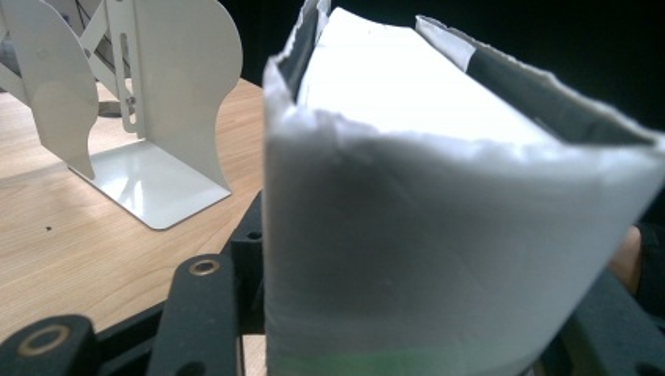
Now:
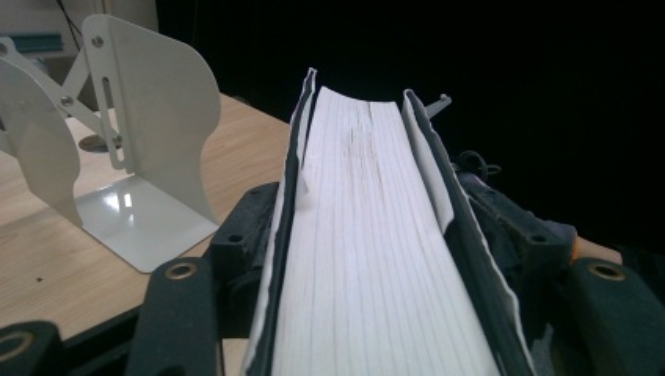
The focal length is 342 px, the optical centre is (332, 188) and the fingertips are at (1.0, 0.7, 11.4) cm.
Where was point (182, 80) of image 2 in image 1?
[204, 35]
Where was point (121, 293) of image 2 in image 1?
[132, 247]
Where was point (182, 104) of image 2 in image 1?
[201, 61]
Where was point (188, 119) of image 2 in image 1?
[207, 78]
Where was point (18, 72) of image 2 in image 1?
[45, 11]
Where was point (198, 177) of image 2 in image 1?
[212, 143]
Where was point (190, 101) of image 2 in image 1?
[210, 57]
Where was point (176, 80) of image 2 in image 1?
[197, 35]
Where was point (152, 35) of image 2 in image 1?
out of view
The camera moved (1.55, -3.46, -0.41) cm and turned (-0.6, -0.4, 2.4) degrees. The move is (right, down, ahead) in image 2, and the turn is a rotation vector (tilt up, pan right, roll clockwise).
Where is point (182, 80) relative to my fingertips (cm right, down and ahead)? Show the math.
Same point in image 1: (204, 35)
Lens distortion: small
Without the rotation = (204, 35) rotated by (0.6, 0.4, -2.4) degrees = (200, 37)
Disparity in y = 37 - 80 = -43 px
Pixels from centre = 37 - 188 = -151 px
Depth = (focal length × move down - pixels from centre × move ahead) / disparity = (342 × (-3.46) - (-151) × (-0.41)) / (-43) = (-1183.32 - 61.91) / (-43) = -1245.23 / (-43) = 29.0 cm
Right of the camera = (x - centre x) × depth / focal length = (182 - 332) × 29.0 / 342 = -12.7 cm
Down from the camera = (y - centre y) × depth / focal length = (80 - 188) × 29.0 / 342 = -9.2 cm
Offset = (right, down, depth) - fingertips = (-12.7, -9.2, 29.0) - (1.0, 0.7, 11.4) = (-13.7, -9.9, 17.6) cm
Between the fingers? no
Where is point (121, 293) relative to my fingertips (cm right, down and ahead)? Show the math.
Same point in image 1: (132, 247)
Lens distortion: small
Without the rotation = (132, 247) rotated by (0.6, 0.4, -2.4) degrees = (138, 251)
Disparity in y = 251 - 293 = -42 px
Pixels from centre = 251 - 188 = 63 px
Depth = (focal length × move down - pixels from centre × move ahead) / disparity = (342 × (-3.46) - 63 × (-0.41)) / (-42) = (-1183.32 - (-25.83)) / (-42) = -1157.49 / (-42) = 27.6 cm
Right of the camera ≈ -17.2 cm
Down from the camera ≈ 8.7 cm
Offset = (right, down, depth) - fingertips = (-17.2, 8.7, 27.6) - (1.0, 0.7, 11.4) = (-18.2, 8.0, 16.2) cm
Between the fingers? no
